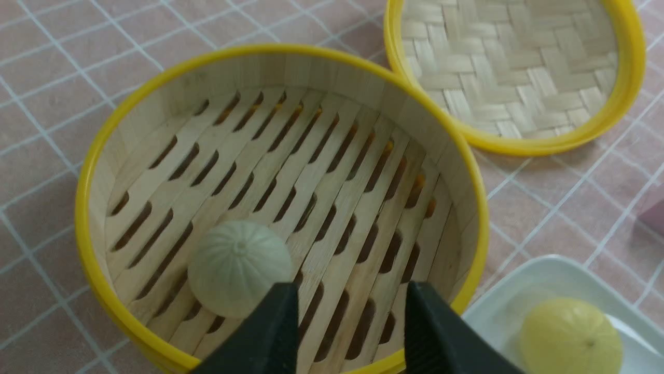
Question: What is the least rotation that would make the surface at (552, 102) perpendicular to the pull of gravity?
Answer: 14 degrees

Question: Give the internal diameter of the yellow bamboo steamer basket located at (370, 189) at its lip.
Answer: 21cm

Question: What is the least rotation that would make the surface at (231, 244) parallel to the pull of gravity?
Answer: 75 degrees

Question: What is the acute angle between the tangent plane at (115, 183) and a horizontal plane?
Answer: 71 degrees

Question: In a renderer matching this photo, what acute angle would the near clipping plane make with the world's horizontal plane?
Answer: 34 degrees

